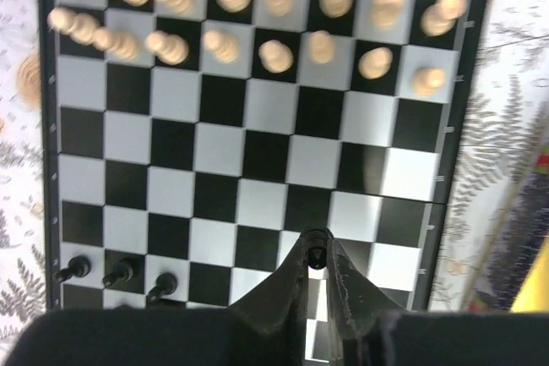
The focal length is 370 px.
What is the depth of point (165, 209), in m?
0.25
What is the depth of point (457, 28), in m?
0.22
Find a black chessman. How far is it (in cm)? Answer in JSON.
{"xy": [77, 270], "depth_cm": 25.4}
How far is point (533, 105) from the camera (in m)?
0.24
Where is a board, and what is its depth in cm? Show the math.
Pixel: (214, 155)
Edge pixels: (46, 152), (456, 152)
Span in the image = 456 - 46 = 410 px
Real span ~ 27.6 cm
Distance from the camera = focal length * real span / span in the image = 370 * 27.6 / 410 = 24.9 cm
